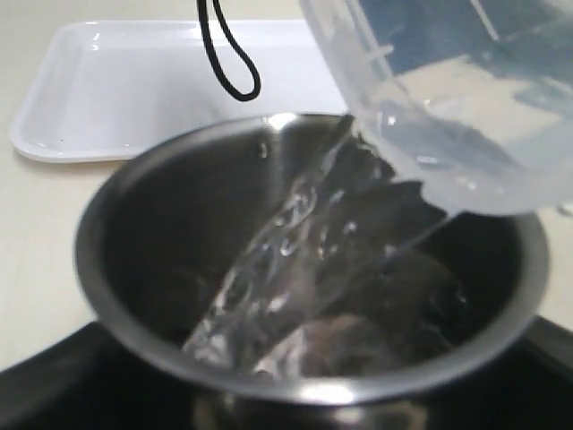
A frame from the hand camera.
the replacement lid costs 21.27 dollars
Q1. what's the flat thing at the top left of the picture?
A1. a white tray

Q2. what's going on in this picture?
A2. clear liquid that looks like water is being poured from a see-through plastic container into a round metal pot, with a white tray behind it.

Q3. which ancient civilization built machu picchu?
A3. the inca

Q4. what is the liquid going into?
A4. the liquid is going into the round metal pot.

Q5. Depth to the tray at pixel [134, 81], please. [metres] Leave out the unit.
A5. 0.309

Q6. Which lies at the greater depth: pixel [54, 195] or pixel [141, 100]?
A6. pixel [141, 100]

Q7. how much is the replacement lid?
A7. 21.27 dollars

